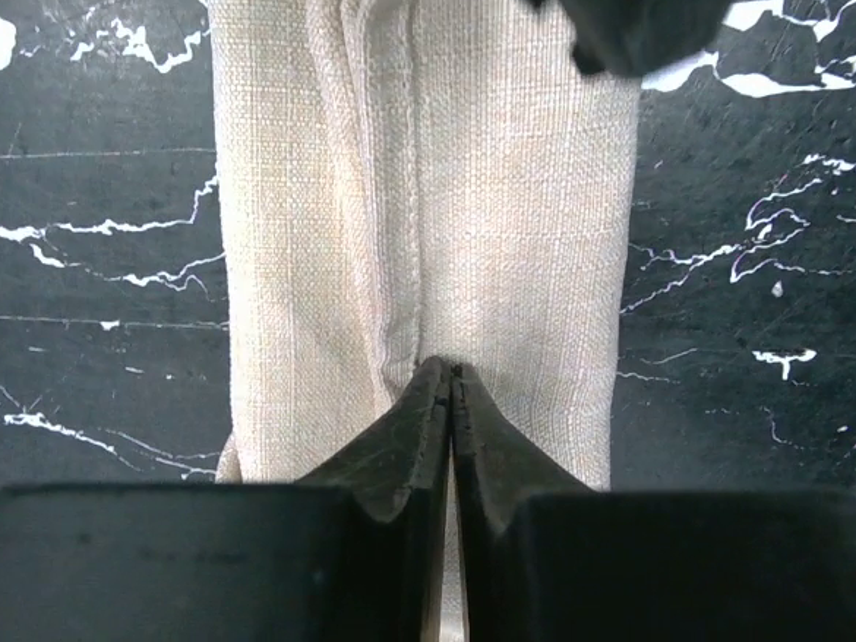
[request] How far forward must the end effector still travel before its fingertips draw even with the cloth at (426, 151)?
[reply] 2.1 cm
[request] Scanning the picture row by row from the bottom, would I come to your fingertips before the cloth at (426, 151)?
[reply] Yes
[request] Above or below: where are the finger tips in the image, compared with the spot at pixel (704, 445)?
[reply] Above
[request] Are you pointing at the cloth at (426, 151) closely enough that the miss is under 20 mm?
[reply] No
